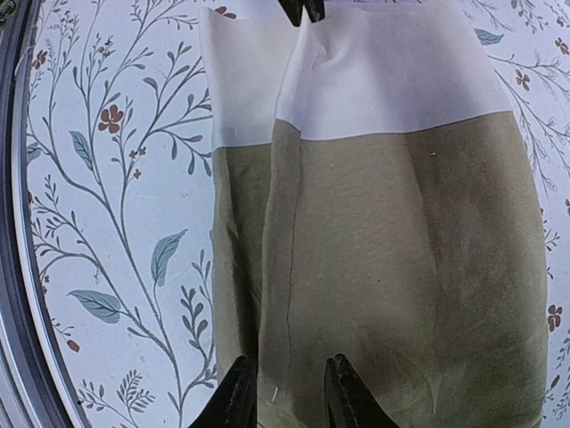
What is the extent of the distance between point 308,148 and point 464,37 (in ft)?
0.39

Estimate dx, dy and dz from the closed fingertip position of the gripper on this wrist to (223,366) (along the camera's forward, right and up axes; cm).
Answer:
(2.7, -2.9, -1.6)

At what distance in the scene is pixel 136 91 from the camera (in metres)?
0.14

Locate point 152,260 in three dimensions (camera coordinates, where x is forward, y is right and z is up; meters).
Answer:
(0.127, -0.061, -0.022)

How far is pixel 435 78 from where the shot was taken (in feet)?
0.43

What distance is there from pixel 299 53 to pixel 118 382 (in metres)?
0.19

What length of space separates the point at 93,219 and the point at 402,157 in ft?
0.49

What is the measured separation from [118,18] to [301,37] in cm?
11.5

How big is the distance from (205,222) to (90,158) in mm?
73

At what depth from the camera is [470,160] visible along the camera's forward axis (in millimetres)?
124

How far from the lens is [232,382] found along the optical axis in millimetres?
74

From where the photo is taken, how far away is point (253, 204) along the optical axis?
12.5cm

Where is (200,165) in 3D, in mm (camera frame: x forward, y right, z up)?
(131, -38, 21)

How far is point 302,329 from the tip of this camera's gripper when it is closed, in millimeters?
26

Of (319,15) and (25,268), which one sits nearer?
(319,15)

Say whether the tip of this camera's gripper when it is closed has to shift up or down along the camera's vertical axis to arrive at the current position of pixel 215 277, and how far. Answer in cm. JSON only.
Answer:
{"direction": "up", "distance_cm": 2.4}

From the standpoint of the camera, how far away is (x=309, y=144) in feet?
0.42

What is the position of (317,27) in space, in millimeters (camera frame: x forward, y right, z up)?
(132, 16, 93)

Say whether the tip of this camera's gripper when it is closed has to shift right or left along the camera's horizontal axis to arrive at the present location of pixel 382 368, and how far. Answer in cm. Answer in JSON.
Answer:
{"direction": "right", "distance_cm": 4.1}

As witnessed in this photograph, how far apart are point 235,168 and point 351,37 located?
89 millimetres

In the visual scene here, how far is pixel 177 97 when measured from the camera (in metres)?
0.13

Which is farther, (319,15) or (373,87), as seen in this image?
(373,87)

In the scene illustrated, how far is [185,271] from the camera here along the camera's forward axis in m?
0.13

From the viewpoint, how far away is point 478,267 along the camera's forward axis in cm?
11.7
